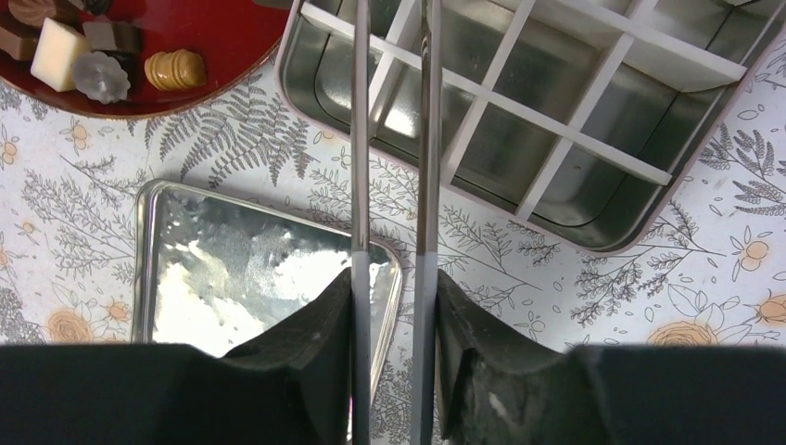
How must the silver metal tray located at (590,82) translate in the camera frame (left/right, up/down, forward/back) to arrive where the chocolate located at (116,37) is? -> 24.5 centimeters to the left, then 4.3 centimeters up, then 4.6 centimeters forward
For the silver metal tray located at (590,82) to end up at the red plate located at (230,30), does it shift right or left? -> left
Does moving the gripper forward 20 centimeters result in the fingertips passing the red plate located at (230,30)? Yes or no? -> yes
